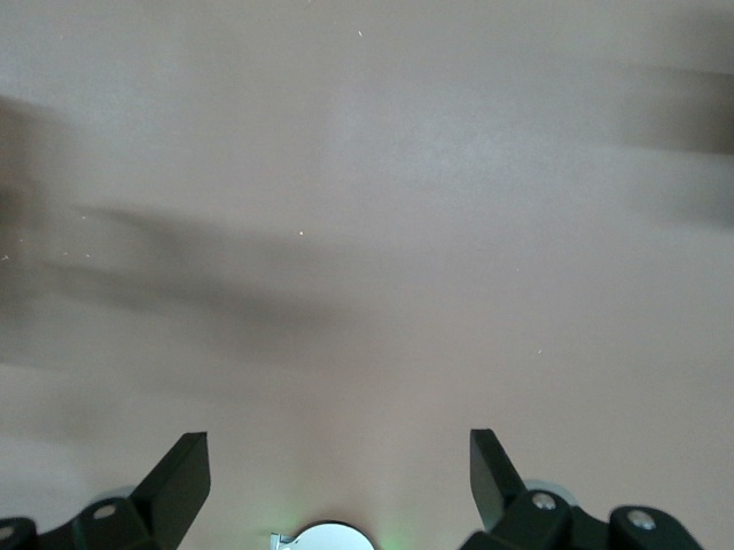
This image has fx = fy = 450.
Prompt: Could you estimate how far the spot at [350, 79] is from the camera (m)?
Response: Approx. 0.583 m

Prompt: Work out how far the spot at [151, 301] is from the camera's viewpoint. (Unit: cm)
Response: Approx. 65.8 cm

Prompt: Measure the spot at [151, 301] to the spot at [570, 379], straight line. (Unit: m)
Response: Approx. 0.634 m

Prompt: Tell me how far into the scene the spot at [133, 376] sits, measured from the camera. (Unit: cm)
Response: Approx. 68.4 cm

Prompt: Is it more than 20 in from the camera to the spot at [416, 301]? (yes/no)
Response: Yes

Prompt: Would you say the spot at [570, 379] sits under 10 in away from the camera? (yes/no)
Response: No

